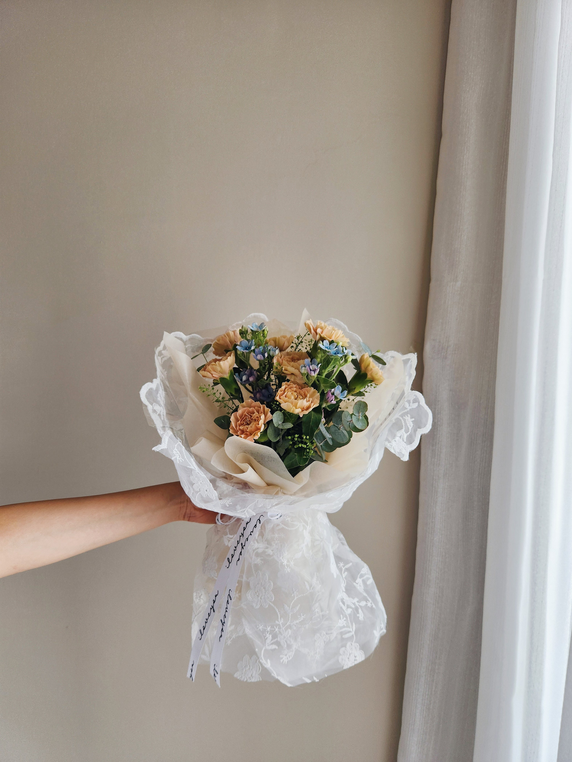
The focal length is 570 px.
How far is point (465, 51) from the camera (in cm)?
80.6
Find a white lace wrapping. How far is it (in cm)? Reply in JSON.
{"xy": [288, 552], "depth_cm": 66.6}
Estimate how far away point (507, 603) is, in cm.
70.3
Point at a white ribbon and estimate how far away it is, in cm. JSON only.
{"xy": [225, 594], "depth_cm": 66.1}
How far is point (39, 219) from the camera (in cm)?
86.0
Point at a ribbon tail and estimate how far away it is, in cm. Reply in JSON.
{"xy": [230, 596], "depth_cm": 65.9}
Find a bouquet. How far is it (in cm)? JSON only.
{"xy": [281, 485], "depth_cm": 62.6}
